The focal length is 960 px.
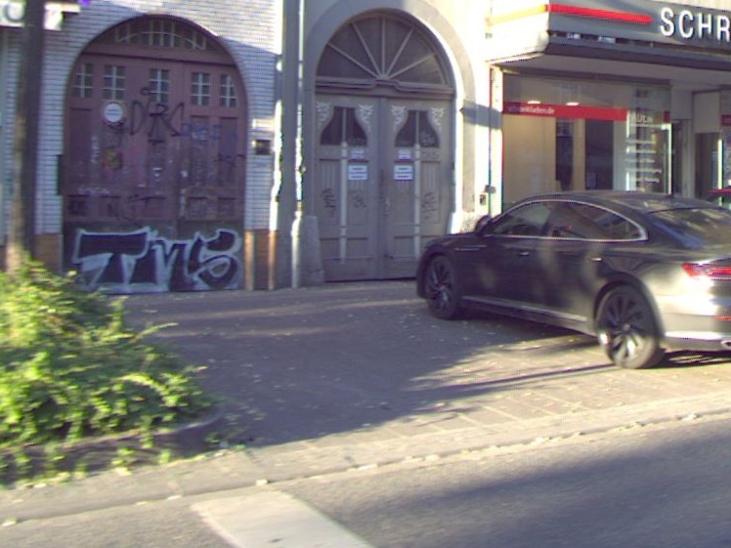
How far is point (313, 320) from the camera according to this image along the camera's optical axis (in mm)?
10049

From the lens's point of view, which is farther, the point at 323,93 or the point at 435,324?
the point at 323,93

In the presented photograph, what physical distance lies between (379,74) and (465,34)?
5.01ft

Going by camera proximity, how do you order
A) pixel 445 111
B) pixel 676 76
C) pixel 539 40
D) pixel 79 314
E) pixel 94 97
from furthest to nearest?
pixel 676 76
pixel 445 111
pixel 539 40
pixel 94 97
pixel 79 314

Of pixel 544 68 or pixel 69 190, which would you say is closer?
pixel 69 190

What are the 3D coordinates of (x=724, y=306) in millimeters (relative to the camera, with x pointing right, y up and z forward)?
(2795, -240, 7454)

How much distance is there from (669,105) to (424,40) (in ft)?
16.7

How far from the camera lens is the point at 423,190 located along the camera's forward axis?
14422 mm

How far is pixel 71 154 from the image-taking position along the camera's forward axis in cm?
1198

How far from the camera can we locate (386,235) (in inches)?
559

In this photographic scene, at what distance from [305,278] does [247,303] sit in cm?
204

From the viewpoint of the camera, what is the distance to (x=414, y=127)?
1536 centimetres

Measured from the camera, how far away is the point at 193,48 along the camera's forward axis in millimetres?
12502

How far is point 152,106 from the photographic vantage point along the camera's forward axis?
1237cm

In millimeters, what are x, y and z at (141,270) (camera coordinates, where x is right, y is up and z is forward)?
(-2870, 69, 12522)

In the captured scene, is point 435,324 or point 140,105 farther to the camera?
point 140,105

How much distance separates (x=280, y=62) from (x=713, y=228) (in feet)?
22.4

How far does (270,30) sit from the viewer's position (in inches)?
499

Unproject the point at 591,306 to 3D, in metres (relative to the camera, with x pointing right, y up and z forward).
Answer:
(2.00, -0.26, 8.52)

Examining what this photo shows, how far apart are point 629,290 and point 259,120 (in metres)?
6.33

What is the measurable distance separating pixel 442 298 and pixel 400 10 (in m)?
5.20

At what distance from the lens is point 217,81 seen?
12.8 meters

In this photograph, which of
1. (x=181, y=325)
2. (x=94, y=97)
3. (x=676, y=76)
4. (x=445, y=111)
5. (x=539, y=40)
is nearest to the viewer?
(x=181, y=325)
